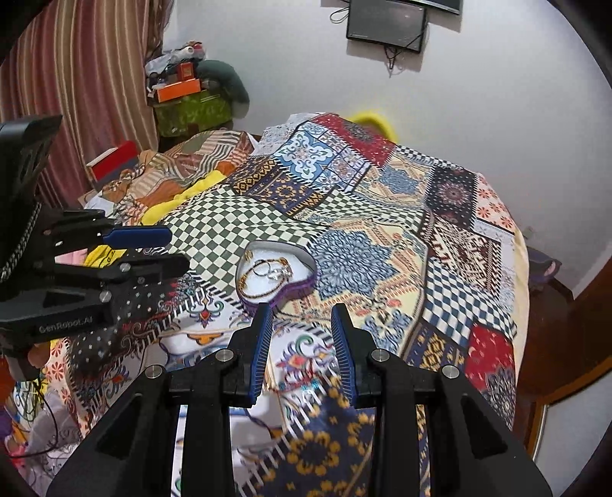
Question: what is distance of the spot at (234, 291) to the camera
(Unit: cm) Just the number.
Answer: 30.2

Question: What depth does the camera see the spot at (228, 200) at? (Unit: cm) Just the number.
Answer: 41.5

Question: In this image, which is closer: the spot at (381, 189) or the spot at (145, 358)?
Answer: spot at (145, 358)

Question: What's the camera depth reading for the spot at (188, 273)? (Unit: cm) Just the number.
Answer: 30.9

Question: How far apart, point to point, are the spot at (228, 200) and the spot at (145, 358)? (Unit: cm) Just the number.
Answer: 30.2

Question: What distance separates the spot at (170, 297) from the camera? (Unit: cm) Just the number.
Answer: 27.7

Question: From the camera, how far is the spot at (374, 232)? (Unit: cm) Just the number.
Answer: 37.0

